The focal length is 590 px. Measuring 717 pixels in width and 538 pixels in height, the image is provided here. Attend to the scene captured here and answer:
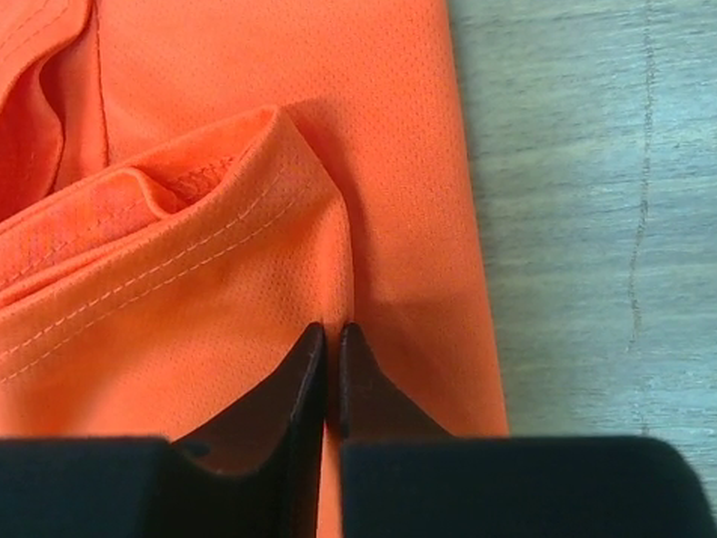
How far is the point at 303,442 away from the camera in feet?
0.258

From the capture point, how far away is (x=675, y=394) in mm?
139

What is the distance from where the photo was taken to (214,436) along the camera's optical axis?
0.080 meters

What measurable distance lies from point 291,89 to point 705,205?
97 millimetres

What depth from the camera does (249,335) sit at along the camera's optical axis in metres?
0.147

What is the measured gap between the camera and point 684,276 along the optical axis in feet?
0.436

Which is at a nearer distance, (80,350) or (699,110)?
(699,110)

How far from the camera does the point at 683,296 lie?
5.27 inches

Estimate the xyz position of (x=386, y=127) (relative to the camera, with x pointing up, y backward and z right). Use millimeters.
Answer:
(32, -135, 6)

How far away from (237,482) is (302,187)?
99 mm

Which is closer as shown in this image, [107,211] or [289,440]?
[289,440]

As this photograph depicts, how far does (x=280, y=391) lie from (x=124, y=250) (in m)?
0.056

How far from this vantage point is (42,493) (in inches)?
1.27

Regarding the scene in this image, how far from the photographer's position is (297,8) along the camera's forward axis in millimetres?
135

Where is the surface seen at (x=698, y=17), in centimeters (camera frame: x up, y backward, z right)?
(5.2, -12.1, 7.1)

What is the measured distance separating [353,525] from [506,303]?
11.9 centimetres

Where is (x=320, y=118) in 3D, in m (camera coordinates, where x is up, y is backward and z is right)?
(0.035, -0.138, -0.009)

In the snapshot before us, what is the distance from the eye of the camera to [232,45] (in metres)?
0.140

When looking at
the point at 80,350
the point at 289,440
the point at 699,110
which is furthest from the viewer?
the point at 80,350

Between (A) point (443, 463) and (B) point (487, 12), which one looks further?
(B) point (487, 12)

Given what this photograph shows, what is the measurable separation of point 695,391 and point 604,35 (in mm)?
84

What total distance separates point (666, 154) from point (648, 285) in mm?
30

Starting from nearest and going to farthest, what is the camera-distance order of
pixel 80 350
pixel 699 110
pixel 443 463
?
pixel 443 463 → pixel 699 110 → pixel 80 350
